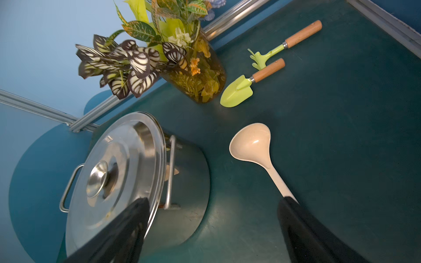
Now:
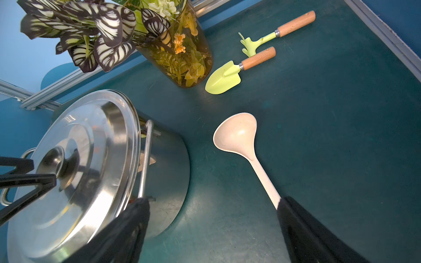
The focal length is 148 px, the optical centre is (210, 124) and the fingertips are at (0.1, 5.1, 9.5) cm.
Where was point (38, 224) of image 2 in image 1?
[88, 225]
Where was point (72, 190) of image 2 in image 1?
[113, 197]
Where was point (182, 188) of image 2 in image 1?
[204, 196]
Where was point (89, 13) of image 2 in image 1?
[125, 56]
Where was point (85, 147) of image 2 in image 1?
[123, 161]
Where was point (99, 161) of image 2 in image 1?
[134, 172]
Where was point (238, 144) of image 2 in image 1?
[253, 153]
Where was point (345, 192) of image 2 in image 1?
[368, 198]
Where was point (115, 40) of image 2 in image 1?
[144, 73]
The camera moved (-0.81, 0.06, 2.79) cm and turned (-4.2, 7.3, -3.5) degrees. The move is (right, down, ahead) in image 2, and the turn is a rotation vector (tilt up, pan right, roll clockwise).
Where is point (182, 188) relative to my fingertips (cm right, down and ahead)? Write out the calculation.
Match in image 1: (204, 196)
Lens distortion: small
Without the rotation = (204, 196) rotated by (4.2, -7.3, 3.5) degrees = (181, 183)
Parallax in y = 183 - 188 = -5 px, too small to triangulate
Depth by eye: about 30.5 cm
Right of the camera: about -5.8 cm
Down from the camera: about 12.3 cm
Offset = (right, down, depth) - fingertips = (-5.8, 12.3, 30.5) - (0.1, 5.1, 9.5) = (-5.9, 7.2, 21.0) cm
Would closing now pinch that exact spot? no
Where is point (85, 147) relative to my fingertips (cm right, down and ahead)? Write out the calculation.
Match in image 1: (123, 161)
Lens distortion: small
Without the rotation = (123, 161) rotated by (4.2, -7.3, 3.5) degrees = (95, 146)
Parallax in x = 95 - 85 = 10 px
Pixels from centre = 95 - 210 = -115 px
Depth = (focal length * move right - pixels from centre * move ahead) / parallax = (148 * (-0.81) - (-115) * 2.79) / 10 = (-119.88 - (-320.85)) / 10 = 200.97 / 10 = 20.1 cm
Right of the camera: about -17.0 cm
Down from the camera: about 2.9 cm
Offset = (right, down, depth) - fingertips = (-17.0, 2.9, 20.1) - (0.1, 5.1, 9.5) = (-17.1, -2.2, 10.6) cm
Would closing now pinch that exact spot? no
